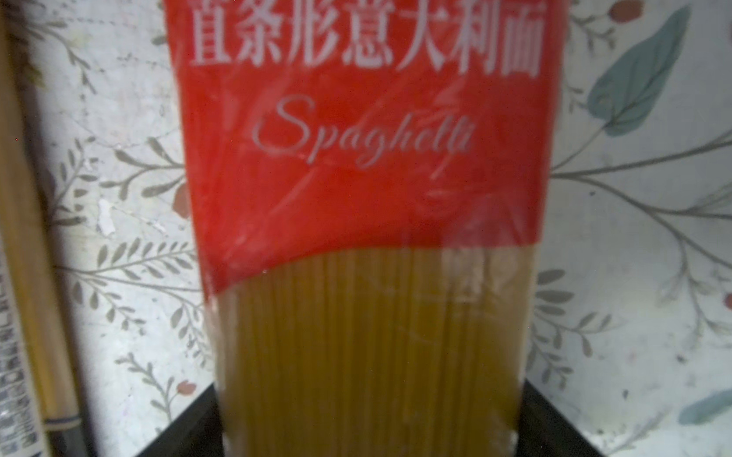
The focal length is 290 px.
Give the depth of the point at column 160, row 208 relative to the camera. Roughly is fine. 86 mm
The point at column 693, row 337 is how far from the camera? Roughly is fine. 88 mm
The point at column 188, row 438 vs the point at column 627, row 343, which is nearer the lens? the point at column 188, row 438
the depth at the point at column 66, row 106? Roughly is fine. 80 mm
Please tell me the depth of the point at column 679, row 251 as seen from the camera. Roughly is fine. 83 mm
